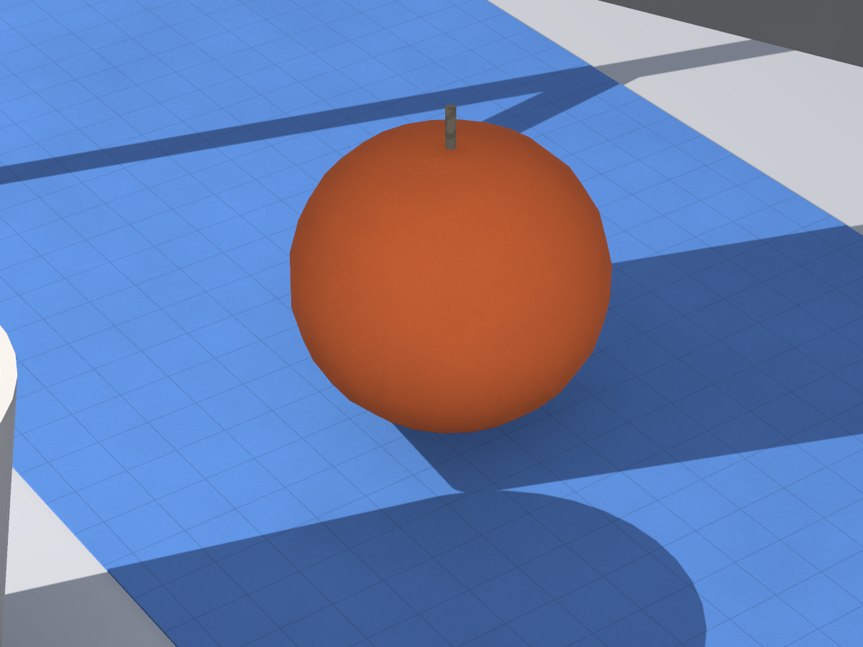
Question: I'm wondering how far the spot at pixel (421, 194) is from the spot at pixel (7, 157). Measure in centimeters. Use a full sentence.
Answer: In the real scene, the spot at pixel (7, 157) and the spot at pixel (421, 194) are separated by 18.4 centimeters, point to point.

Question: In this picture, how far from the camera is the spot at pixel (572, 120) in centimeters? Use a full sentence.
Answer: In this image, the depth of the spot at pixel (572, 120) is roughly 67.3 centimeters.

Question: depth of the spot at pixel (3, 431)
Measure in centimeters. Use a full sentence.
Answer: The spot at pixel (3, 431) sits 42.5 centimeters from the camera.

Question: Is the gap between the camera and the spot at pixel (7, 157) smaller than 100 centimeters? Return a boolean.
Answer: true

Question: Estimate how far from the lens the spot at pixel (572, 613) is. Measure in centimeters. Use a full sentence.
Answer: In camera coordinates, the spot at pixel (572, 613) has a depth of 50.1 centimeters.

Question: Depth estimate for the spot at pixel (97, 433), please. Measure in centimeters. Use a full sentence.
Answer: The picture puts the spot at pixel (97, 433) at a depth of 55.3 centimeters.

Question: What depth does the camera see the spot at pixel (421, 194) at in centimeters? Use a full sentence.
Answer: From where the picture was taken, the spot at pixel (421, 194) is about 51.5 centimeters away.

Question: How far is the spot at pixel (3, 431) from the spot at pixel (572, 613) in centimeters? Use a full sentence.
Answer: The Euclidean distance from the spot at pixel (3, 431) to the spot at pixel (572, 613) measures 13.8 centimeters.

